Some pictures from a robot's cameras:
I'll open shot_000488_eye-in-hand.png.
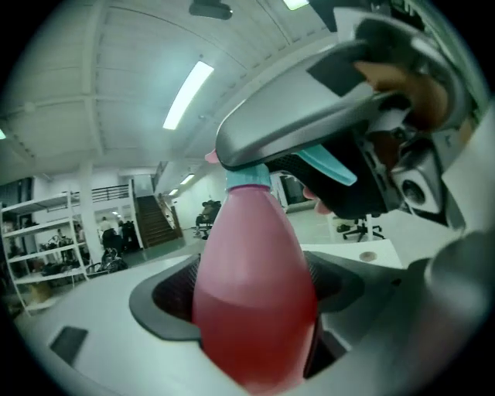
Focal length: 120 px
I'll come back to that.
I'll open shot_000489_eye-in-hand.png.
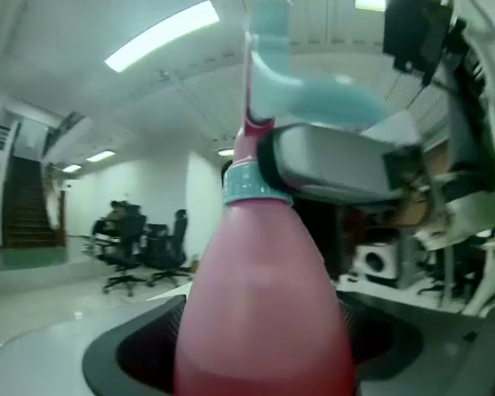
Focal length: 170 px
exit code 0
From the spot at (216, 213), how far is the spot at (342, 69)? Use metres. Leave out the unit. 3.42
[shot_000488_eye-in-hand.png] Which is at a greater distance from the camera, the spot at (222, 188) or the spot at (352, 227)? spot at (222, 188)
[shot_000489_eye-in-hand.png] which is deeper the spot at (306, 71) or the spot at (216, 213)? spot at (216, 213)
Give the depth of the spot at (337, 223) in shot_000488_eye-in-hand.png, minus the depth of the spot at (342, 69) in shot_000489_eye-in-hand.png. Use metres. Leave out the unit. -0.26
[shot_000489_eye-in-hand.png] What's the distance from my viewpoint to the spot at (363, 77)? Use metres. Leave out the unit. 1.75
